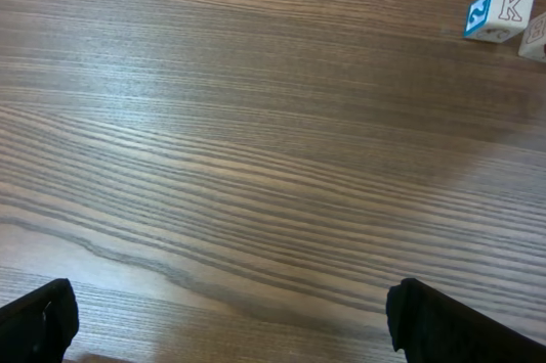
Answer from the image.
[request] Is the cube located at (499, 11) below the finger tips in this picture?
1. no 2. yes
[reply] 1
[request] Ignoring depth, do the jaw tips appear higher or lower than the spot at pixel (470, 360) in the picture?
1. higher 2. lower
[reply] 1
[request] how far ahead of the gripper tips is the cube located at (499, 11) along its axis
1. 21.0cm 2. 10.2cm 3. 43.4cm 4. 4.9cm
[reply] 1
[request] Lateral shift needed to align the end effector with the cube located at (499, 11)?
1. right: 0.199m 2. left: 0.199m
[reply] 1
